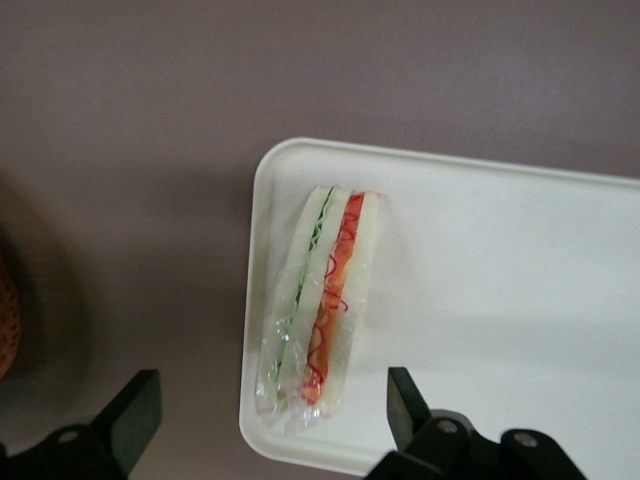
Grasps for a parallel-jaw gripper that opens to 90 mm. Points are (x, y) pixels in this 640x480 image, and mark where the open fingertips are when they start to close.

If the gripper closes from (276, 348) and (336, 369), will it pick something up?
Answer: No

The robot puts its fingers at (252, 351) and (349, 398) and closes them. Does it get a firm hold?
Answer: Yes

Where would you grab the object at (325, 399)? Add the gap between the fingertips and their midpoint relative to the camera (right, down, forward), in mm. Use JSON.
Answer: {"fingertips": [[246, 328], [371, 362]], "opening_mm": 81, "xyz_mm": [-9, 63, 243]}

